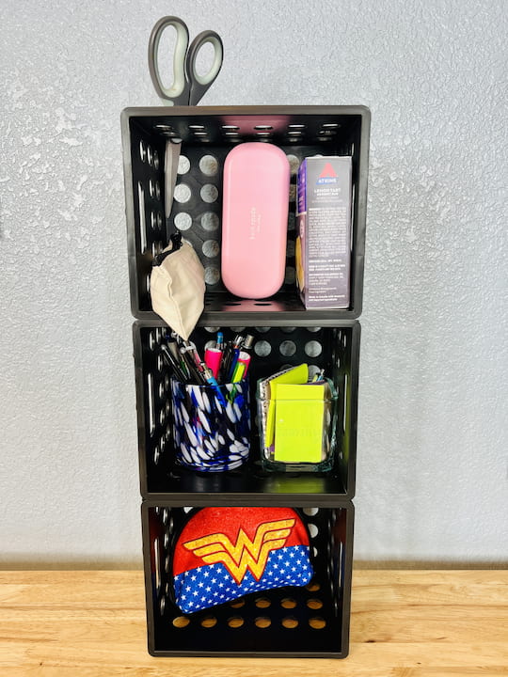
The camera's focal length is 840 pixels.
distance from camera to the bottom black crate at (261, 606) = 101 centimetres.
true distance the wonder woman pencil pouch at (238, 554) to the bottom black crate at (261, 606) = 8 centimetres.
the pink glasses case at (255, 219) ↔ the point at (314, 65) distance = 23 centimetres.
